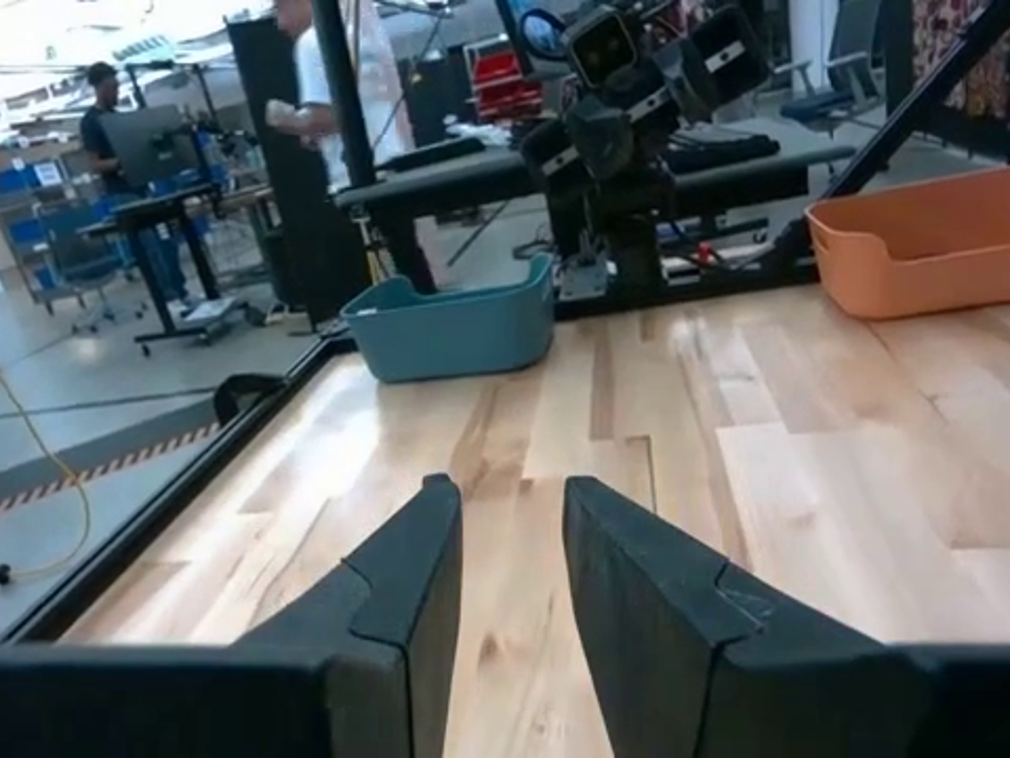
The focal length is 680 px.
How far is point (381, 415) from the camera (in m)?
0.621
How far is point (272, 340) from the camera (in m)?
4.296
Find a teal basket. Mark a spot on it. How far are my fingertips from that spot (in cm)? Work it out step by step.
Where the fingertips would meet: at (515, 504), depth: about 11.0 cm
Teal basket: at (480, 329), depth: about 62.4 cm
Forward = object depth - fingertip depth = 62.4 - 11.0 = 51.4 cm
Right of the fingertips: about 1.6 cm
Down from the fingertips: about -7.0 cm
Distance = sqrt(forward^2 + right^2 + down^2) = sqrt(51.4^2 + 1.6^2 + (-7.0)^2) = 51.9 cm
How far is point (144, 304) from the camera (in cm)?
522.9
